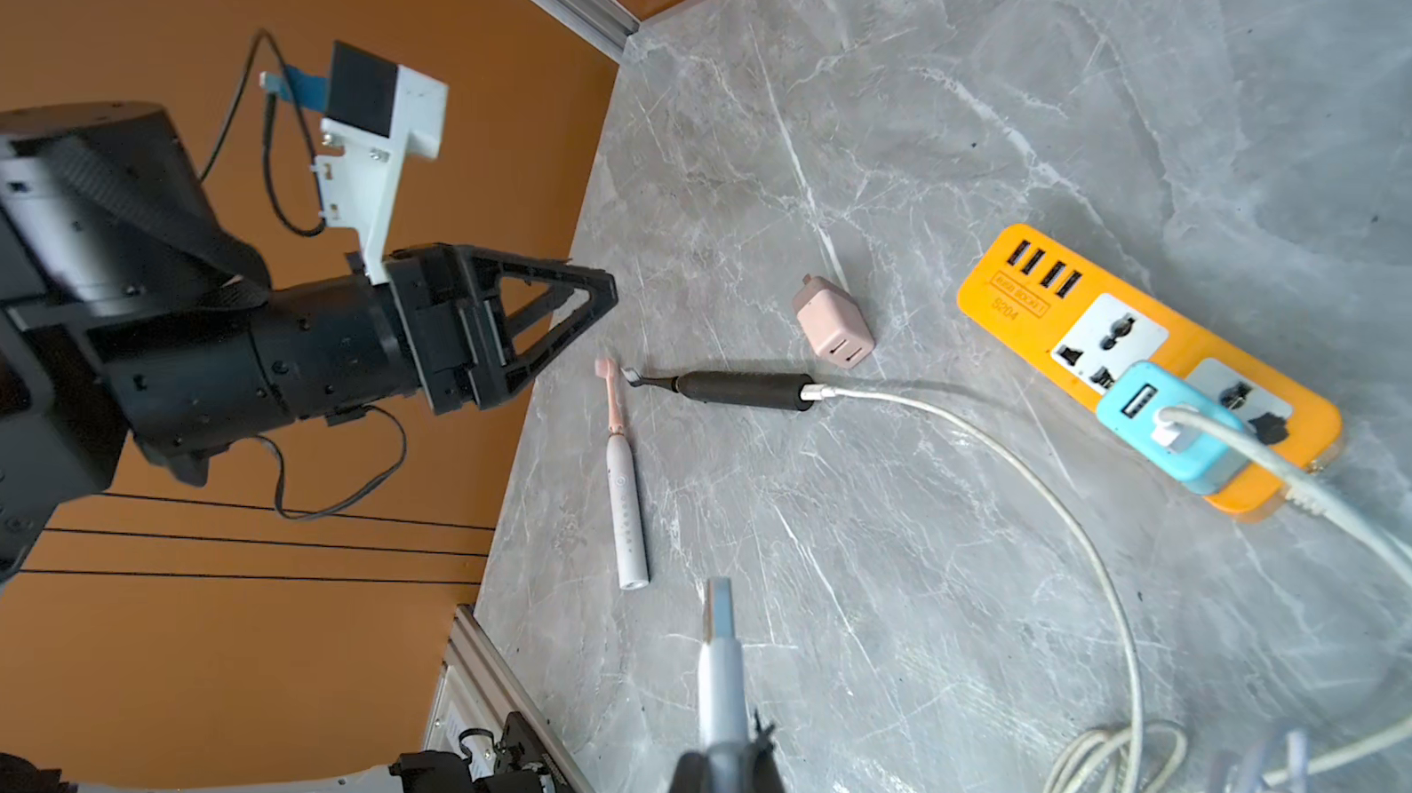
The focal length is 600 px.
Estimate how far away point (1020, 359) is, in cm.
32.3
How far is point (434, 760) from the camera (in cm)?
51.4
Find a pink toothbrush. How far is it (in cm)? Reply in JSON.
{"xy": [627, 494], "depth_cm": 53.9}
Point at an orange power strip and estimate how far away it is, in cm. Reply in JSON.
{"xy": [1026, 289], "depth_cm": 29.5}
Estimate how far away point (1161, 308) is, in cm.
25.3
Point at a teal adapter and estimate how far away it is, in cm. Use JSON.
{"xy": [1131, 406], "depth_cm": 21.6}
